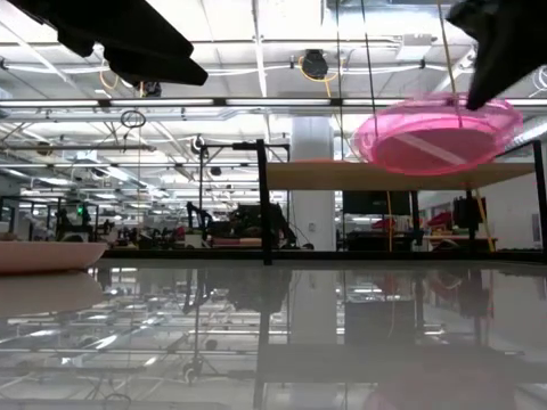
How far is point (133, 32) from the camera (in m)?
0.236
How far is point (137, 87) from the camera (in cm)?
35.3
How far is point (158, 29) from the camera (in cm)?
23.8
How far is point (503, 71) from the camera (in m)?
0.297
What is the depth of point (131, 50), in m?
0.306
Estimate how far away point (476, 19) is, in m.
0.317
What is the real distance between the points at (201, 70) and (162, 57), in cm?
3.5
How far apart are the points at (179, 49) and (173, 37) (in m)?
0.008
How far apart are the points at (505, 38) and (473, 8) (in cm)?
10.2
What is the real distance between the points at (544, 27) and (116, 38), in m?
0.301
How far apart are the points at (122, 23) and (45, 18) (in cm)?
6.4
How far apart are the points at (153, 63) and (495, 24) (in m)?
0.281
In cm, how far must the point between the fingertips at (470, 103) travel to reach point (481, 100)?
0.9
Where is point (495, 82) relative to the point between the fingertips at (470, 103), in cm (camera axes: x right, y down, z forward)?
1.3, -1.3, -1.4
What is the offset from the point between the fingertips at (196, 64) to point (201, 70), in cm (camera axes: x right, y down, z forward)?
-0.2, -0.5, 2.5
